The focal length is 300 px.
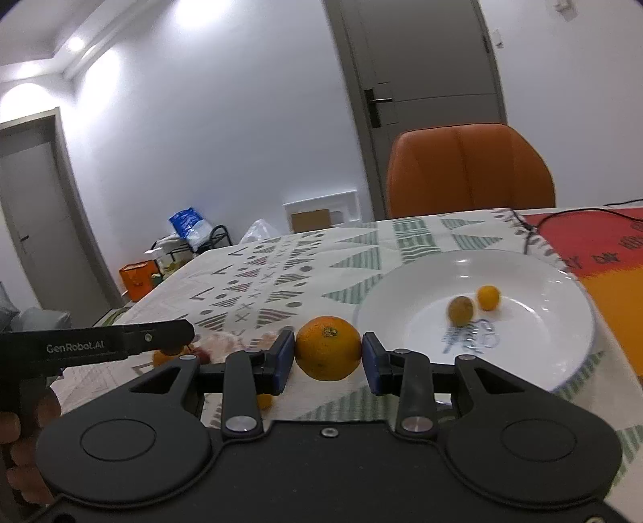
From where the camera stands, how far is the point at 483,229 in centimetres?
43.1

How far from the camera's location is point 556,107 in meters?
0.830

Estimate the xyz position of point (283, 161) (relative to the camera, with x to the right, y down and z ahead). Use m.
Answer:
(-0.290, -0.642, 1.768)

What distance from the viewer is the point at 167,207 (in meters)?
2.053

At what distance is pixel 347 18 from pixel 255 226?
55.18 inches

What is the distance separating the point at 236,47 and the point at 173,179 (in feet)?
3.456

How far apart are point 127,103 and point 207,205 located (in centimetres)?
115.4

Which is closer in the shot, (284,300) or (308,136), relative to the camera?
(284,300)

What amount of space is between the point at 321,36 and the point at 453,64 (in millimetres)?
775

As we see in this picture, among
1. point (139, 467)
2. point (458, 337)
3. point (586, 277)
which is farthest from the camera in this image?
point (586, 277)

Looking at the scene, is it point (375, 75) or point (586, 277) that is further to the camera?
point (375, 75)

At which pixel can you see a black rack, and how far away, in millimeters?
(220, 239), 1973 millimeters

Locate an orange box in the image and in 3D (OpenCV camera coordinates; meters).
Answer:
(137,277), at (-1.689, 0.106, 2.240)

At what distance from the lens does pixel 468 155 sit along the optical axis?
735 mm

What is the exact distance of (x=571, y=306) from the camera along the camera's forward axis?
195 millimetres

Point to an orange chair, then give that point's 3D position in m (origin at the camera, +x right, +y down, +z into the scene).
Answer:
(468, 168), at (0.386, -0.270, 0.744)

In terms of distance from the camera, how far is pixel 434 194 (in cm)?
73.5

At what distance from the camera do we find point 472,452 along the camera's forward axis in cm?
4.4

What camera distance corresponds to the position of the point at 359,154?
166.9 centimetres

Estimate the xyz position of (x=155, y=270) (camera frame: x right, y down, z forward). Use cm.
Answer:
(-144.7, 3.7, 218.9)
